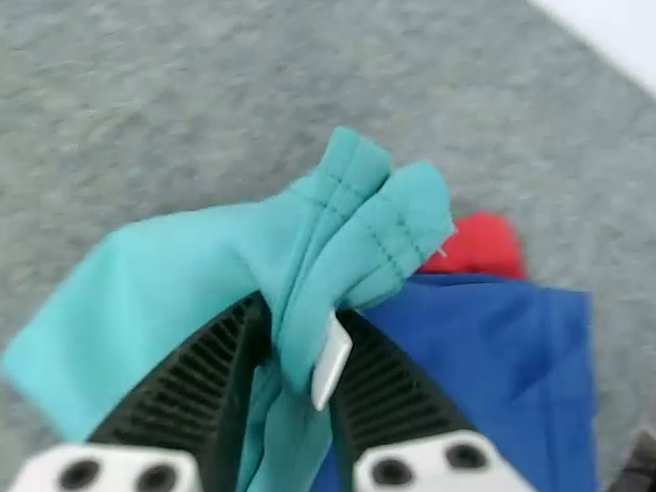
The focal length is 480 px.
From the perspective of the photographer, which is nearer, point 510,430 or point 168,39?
point 510,430

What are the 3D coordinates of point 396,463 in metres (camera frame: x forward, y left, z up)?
(0.078, -0.011, -0.035)

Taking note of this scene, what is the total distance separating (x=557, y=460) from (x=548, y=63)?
237 mm

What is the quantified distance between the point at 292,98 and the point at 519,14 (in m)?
0.166

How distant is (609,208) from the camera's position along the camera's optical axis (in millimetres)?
290

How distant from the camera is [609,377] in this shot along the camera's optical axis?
25.5cm

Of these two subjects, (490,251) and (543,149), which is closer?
(490,251)

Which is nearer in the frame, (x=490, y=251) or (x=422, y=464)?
(x=422, y=464)

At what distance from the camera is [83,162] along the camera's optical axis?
243 millimetres

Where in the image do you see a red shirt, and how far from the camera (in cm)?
[478,244], 24.1 cm

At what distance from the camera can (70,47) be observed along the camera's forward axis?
0.864 feet

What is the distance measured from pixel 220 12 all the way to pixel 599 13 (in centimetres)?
25.8

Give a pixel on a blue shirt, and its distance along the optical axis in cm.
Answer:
(493, 381), 20.3 cm

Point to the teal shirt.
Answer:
(190, 286)

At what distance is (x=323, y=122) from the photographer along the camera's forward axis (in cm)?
26.9

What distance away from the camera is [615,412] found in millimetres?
248

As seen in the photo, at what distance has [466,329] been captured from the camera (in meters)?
0.206

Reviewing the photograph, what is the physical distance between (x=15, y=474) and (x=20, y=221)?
11.3 cm

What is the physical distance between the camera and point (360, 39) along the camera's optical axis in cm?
28.9

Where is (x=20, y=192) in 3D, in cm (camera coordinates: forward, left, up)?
(23.4, 15.2, 2.7)
